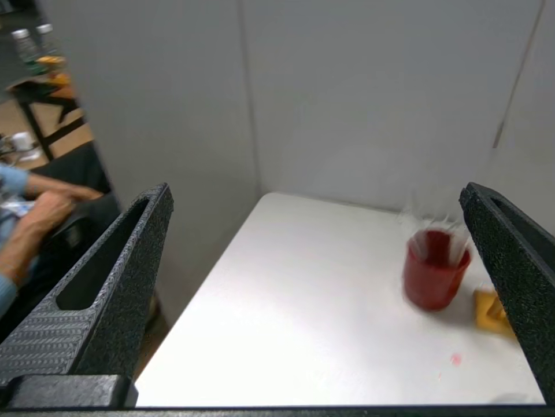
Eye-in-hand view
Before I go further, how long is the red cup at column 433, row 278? roughly 11.0 centimeters
